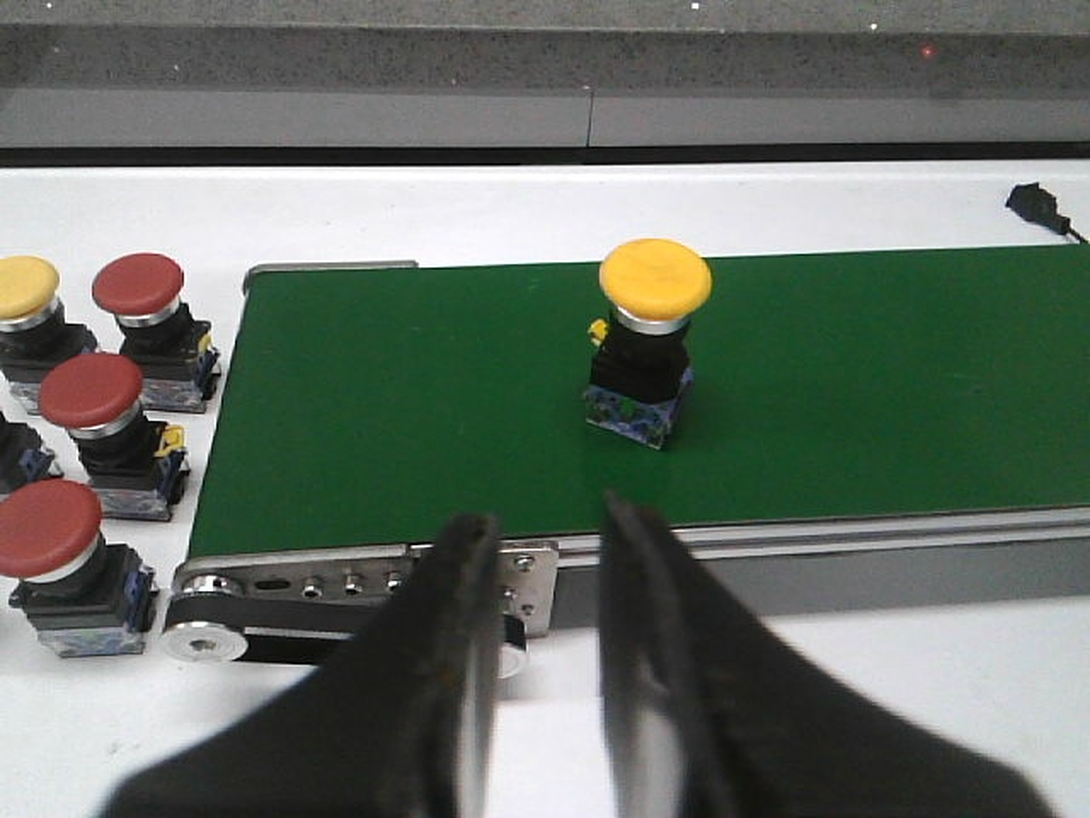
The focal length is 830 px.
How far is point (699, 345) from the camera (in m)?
0.365
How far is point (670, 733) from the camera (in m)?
0.078
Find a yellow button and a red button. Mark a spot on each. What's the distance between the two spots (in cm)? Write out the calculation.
Yellow button: at (656, 280), depth ≈ 28.2 cm
Red button: at (51, 518), depth ≈ 29.0 cm
Offset in the image plane ≈ 22.3 cm
Depth offset = 29.0 − 28.2 = 0.8 cm
Straight-line distance = √(offset in the image plane² + depth offset²) = √(22.3² + 0.8²) = 22.3 cm
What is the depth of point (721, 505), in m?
0.308
